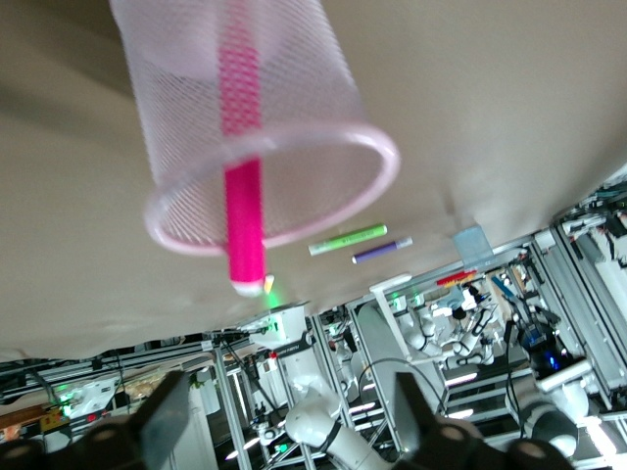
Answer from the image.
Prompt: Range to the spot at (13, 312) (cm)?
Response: Approximately 45.0 centimetres.

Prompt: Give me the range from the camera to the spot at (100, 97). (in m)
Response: That's 0.187 metres.

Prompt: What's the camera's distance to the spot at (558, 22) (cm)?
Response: Roughly 25.1 centimetres.

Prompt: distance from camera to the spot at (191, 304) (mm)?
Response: Looks like 737 millimetres.

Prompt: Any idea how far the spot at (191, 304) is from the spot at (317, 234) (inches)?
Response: approx 13.1 inches

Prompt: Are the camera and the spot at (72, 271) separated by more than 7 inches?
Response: yes

